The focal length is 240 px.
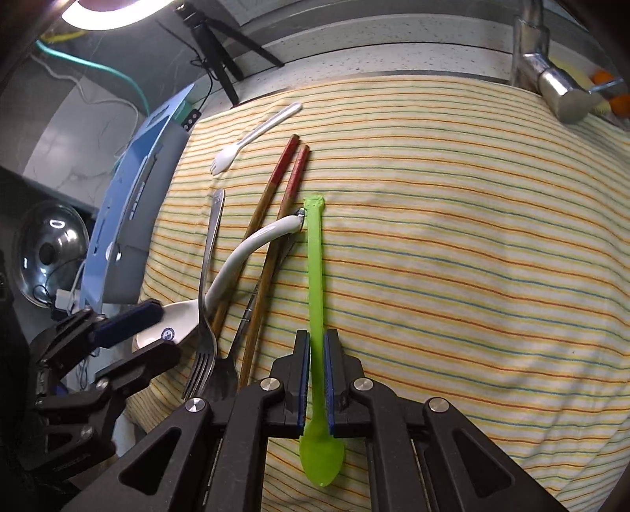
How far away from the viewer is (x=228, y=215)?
0.611ft

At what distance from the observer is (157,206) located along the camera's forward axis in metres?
0.248

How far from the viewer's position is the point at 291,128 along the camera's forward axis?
18.2 cm

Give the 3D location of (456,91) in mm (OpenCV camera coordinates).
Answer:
(107, -140, 123)

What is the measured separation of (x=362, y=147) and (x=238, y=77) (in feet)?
1.210

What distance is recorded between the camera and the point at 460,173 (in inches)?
4.52

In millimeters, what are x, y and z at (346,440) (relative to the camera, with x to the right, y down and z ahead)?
(16, 89, 107)

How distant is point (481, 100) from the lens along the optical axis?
11.4 cm

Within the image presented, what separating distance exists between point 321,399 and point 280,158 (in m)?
0.168

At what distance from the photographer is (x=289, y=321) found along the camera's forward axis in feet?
0.466

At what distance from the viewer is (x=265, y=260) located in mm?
157

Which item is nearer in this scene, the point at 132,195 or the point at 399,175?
the point at 399,175

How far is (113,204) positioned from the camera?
298 mm

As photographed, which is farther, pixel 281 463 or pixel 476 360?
pixel 281 463

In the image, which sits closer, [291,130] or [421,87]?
[421,87]

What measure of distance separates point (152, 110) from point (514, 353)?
0.792 metres

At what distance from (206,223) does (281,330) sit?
0.400ft

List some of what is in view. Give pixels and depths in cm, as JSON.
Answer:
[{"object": "striped cloth", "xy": [453, 244], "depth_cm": 11.0}, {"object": "green plastic spoon", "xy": [315, 276], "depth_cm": 13.6}]
